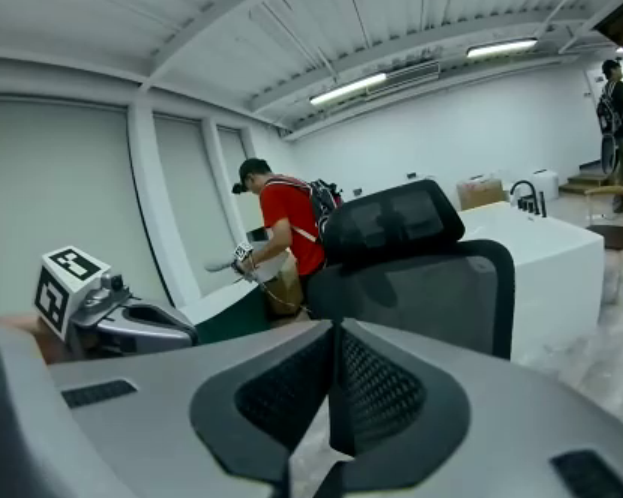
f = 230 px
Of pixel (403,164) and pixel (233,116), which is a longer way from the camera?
Pixel (403,164) is deeper.
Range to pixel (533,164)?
About 282 centimetres from the camera.
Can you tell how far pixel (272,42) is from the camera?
About 185 centimetres from the camera.
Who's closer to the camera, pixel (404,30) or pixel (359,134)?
Pixel (404,30) is nearer the lens.
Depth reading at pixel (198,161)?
Pixel (198,161) sits about 265 centimetres away.
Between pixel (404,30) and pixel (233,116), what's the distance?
It comes to 268 centimetres.
